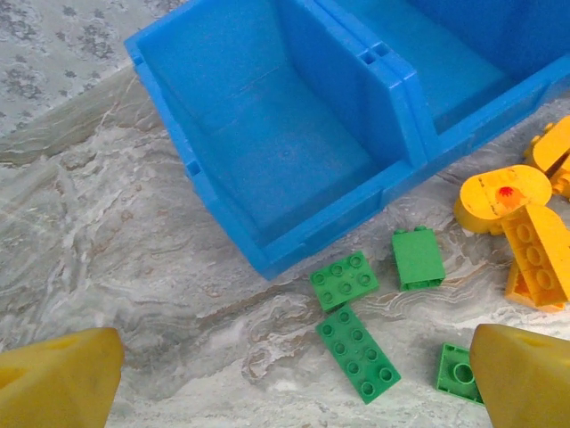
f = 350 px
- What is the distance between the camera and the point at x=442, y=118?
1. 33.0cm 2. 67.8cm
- 1. 33.0cm
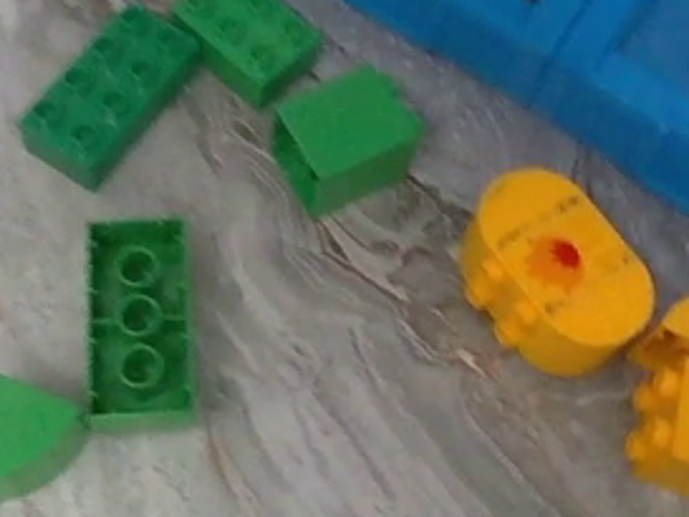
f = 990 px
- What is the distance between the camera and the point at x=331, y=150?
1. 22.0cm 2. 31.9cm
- 2. 31.9cm
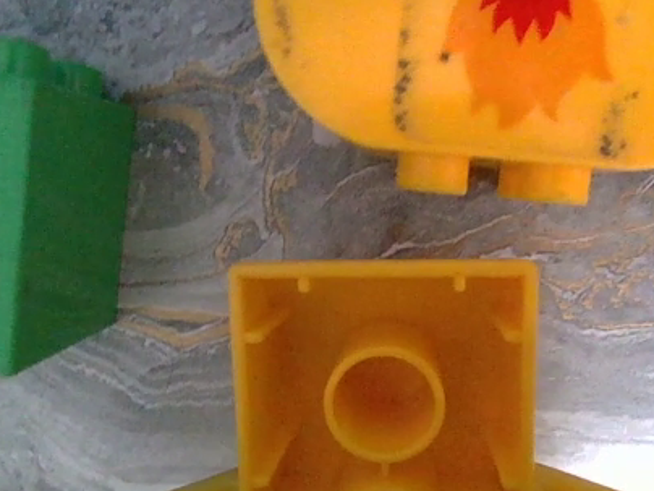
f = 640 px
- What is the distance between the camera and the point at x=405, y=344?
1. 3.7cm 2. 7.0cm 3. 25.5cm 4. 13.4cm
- 2. 7.0cm
